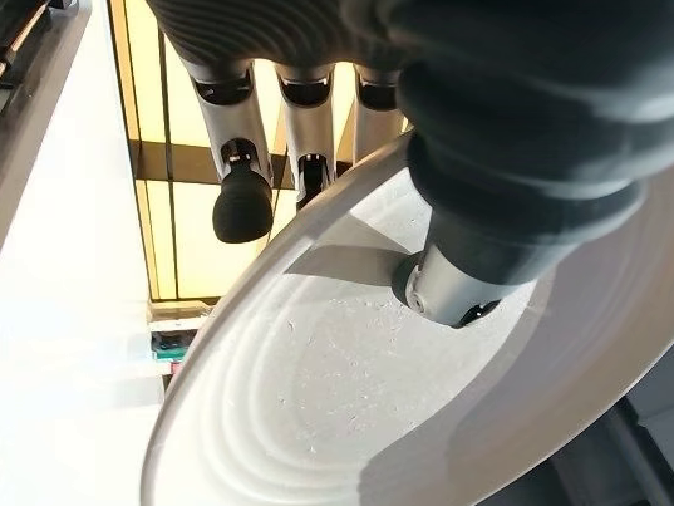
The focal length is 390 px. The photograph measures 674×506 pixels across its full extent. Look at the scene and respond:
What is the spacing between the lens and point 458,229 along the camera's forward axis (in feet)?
0.25

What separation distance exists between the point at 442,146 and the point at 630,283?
175 mm

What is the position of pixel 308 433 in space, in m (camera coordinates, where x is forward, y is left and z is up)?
(0.190, 0.014, -0.088)

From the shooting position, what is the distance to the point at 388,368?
18.5cm

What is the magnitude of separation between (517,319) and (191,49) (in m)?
0.18

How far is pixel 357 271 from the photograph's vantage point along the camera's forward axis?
0.456ft

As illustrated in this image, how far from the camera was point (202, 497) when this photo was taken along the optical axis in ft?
0.54

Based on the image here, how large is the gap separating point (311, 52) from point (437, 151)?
43 millimetres

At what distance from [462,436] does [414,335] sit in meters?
0.08

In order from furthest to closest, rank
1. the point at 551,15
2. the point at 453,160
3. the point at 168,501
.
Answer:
the point at 168,501 > the point at 453,160 > the point at 551,15

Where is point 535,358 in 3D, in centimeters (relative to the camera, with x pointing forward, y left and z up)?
(20.3, -10.4, -5.5)

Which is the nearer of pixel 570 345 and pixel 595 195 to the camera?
pixel 595 195

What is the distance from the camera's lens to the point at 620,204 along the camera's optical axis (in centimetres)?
6.5

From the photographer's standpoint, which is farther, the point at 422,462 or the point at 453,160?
the point at 422,462

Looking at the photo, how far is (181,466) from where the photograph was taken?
0.14m

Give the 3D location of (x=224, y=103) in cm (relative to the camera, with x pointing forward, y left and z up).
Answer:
(12.3, 3.5, 4.6)

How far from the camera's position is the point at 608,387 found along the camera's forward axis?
0.20 m

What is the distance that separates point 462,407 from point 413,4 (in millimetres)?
206

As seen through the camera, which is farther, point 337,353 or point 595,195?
point 337,353

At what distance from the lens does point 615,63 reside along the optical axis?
1.77 inches

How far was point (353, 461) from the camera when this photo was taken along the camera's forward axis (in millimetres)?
204

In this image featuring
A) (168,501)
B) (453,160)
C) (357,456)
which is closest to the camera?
(453,160)

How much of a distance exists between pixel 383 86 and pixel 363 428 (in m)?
0.16
